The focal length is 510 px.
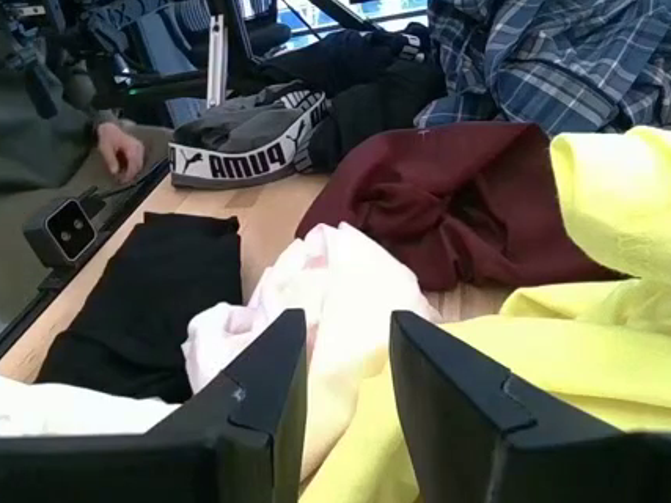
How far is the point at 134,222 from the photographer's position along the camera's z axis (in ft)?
1.605

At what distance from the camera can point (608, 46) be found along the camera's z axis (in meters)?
0.379

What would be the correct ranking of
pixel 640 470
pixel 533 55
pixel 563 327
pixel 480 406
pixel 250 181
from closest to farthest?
pixel 640 470 → pixel 480 406 → pixel 563 327 → pixel 533 55 → pixel 250 181

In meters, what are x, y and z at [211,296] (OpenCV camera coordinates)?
(-0.083, 0.030, 0.336)

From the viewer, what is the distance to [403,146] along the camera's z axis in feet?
1.201

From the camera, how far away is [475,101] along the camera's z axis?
0.406 metres

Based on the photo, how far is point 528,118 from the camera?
1.219 ft

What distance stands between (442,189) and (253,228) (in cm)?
16.8

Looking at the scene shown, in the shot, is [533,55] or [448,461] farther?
[533,55]

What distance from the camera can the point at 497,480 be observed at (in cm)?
6.2

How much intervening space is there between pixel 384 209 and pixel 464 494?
0.284 meters

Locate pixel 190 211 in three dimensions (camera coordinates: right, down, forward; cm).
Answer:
(-14.1, -3.9, 48.7)

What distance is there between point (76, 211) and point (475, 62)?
36.2 centimetres

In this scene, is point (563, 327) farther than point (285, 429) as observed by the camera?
Yes

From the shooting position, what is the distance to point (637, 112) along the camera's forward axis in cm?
37.6

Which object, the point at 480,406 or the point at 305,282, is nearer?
the point at 480,406

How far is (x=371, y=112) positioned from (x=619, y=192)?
358 millimetres

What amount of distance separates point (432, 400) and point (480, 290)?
25.5cm

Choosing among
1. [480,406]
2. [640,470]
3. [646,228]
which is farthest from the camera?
[646,228]

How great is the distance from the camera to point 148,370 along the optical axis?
0.953ft

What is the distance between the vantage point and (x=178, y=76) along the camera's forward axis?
32.87 inches

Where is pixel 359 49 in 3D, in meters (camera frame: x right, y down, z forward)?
(0.026, -0.227, 0.571)

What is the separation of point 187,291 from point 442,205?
181mm
